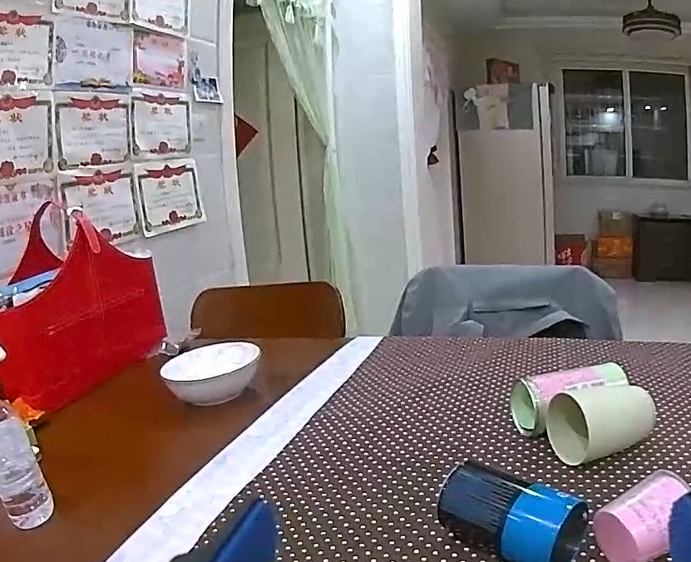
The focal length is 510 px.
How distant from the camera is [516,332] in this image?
3.528 feet

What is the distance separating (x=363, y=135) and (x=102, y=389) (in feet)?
6.54

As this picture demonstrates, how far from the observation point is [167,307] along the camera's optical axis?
4.871ft

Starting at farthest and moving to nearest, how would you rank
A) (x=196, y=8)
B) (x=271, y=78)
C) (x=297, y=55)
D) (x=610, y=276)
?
(x=610, y=276)
(x=271, y=78)
(x=297, y=55)
(x=196, y=8)

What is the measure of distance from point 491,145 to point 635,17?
5.037ft

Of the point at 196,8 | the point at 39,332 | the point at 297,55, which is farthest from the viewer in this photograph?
the point at 297,55

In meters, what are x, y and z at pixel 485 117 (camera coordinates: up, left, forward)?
(1.309, -1.033, 3.813)

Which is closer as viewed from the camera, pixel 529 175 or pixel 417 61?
pixel 417 61

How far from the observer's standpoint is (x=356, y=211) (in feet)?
8.71

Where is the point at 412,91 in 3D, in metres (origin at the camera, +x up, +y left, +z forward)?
(0.990, -0.300, 2.536)

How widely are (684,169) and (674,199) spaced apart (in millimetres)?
337

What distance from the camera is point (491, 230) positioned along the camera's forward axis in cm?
398.0

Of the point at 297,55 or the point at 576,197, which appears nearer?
the point at 297,55

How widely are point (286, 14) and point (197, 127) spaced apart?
80.9cm

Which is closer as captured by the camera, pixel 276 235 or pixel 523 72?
pixel 276 235

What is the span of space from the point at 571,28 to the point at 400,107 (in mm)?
2997

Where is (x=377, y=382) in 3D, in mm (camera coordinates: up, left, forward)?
(-154, -47, 780)

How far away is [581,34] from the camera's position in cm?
425.9

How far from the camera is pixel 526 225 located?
12.656 ft

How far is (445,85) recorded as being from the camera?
3.57m

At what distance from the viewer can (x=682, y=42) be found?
3871mm

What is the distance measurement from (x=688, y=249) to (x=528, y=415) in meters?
4.57

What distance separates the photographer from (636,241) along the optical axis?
4272mm
